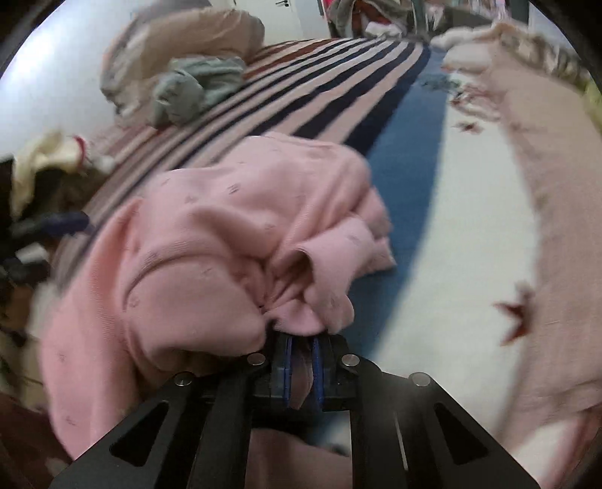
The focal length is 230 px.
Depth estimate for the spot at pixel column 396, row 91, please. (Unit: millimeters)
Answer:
276
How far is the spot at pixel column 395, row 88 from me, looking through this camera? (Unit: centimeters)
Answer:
28.4
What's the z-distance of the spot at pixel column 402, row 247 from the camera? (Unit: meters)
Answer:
0.135
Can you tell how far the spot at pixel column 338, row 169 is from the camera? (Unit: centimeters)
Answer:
12.3
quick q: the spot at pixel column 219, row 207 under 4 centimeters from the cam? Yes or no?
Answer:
no
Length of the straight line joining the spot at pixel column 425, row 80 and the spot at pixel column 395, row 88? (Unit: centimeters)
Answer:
10.6
